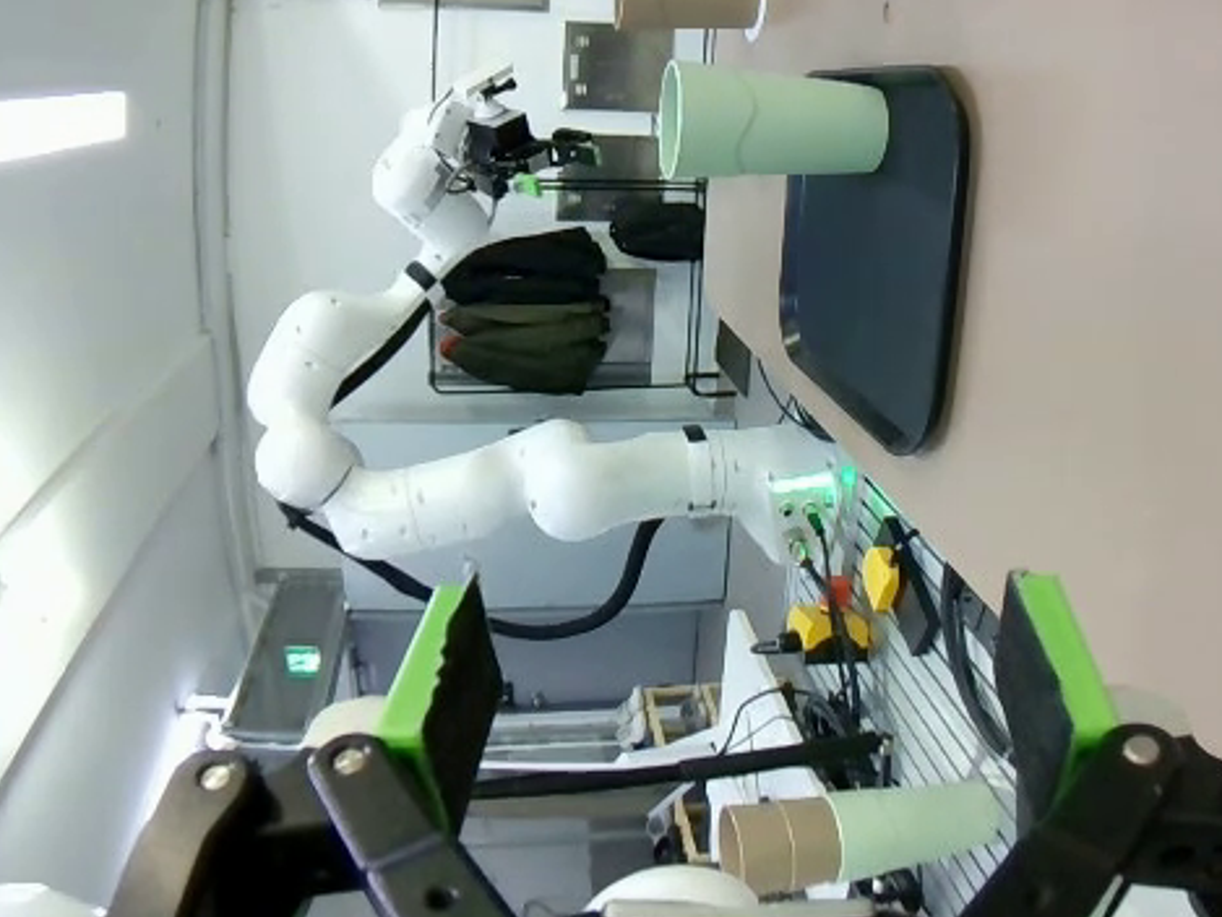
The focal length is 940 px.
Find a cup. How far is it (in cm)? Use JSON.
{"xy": [730, 123], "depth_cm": 63.4}
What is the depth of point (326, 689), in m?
4.36
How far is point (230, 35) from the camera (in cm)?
383.6
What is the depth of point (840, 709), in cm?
106.6
